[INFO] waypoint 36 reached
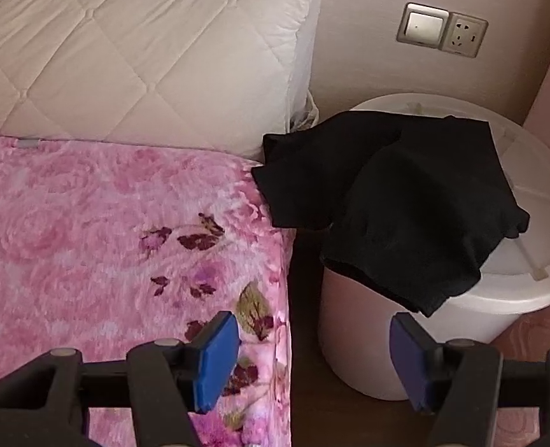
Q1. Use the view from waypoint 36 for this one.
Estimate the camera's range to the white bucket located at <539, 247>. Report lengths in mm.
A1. about 651 mm

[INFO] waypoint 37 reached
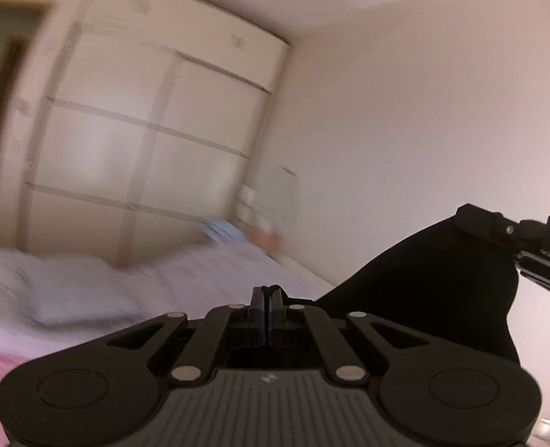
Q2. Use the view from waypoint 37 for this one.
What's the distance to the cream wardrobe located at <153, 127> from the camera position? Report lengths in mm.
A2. about 1824 mm

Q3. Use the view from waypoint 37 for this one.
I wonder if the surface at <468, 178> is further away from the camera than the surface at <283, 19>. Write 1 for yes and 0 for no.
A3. 0

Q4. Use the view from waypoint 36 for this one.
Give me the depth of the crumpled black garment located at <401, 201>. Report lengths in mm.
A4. about 612 mm

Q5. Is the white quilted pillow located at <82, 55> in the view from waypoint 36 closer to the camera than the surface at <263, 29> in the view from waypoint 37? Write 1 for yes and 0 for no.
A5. 1

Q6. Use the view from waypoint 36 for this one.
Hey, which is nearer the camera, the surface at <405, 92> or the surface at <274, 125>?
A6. the surface at <274, 125>

